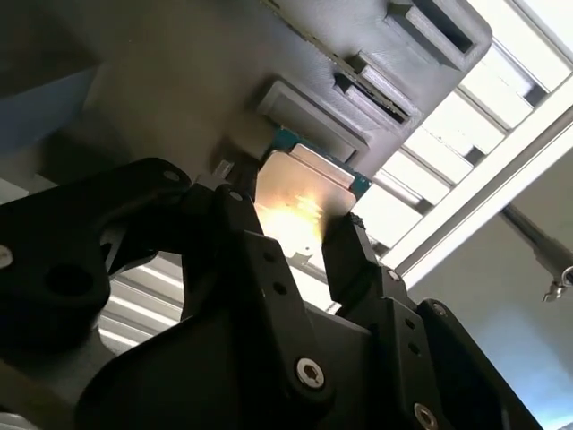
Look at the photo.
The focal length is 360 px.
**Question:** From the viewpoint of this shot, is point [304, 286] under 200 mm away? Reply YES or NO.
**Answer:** NO

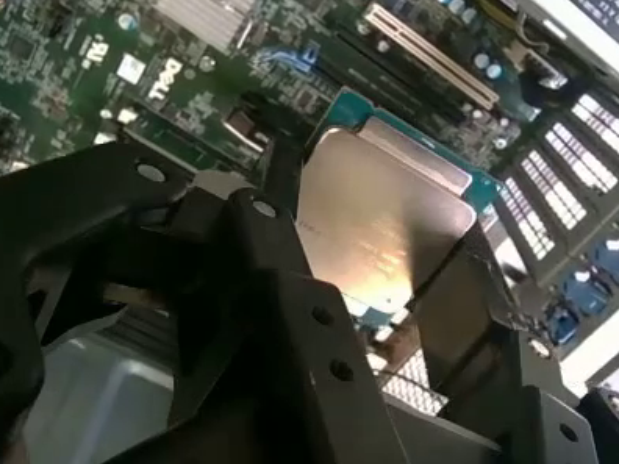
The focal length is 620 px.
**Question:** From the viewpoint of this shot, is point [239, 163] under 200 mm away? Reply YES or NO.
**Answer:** NO

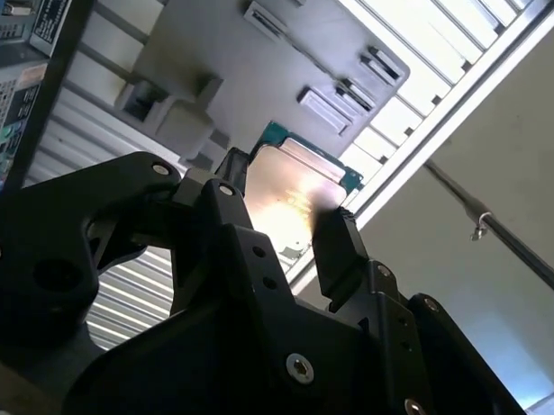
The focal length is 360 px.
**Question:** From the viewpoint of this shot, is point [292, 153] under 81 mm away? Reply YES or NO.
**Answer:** NO

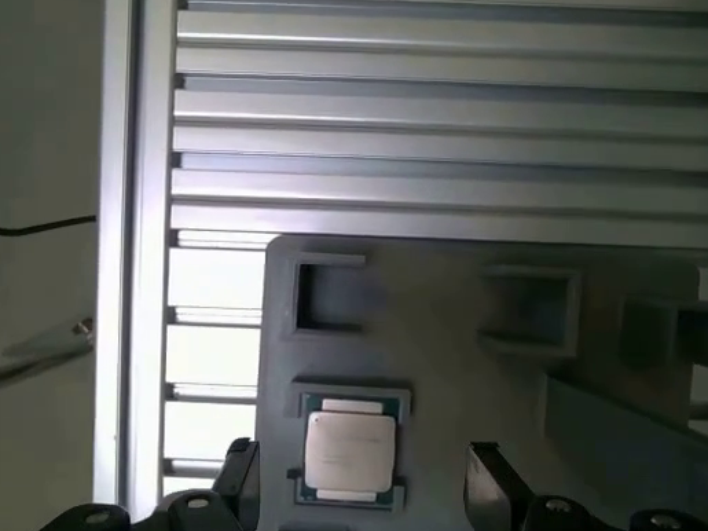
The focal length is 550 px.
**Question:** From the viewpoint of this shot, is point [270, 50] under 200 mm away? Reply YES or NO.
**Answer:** NO

